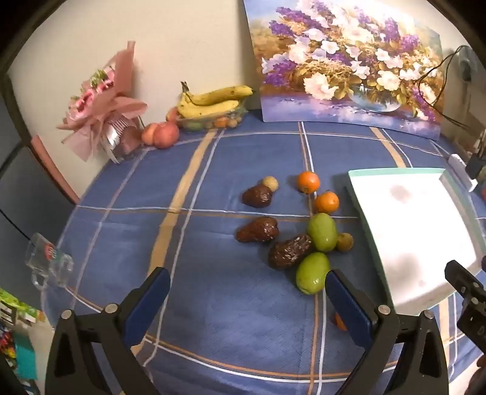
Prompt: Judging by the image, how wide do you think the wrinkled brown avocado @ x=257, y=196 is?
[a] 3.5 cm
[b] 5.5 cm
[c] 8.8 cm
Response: [a]

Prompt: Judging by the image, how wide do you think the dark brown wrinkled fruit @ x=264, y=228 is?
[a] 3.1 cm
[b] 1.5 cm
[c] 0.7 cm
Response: [a]

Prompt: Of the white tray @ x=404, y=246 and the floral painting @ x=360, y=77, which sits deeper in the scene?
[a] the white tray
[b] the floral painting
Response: [b]

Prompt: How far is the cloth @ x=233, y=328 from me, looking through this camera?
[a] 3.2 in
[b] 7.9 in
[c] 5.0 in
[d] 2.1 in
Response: [b]

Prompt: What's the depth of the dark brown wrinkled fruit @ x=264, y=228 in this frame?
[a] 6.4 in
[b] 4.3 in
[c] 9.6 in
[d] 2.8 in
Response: [c]

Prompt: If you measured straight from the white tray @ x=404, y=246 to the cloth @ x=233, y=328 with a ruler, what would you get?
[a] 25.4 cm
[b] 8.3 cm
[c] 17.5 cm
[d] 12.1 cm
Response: [a]

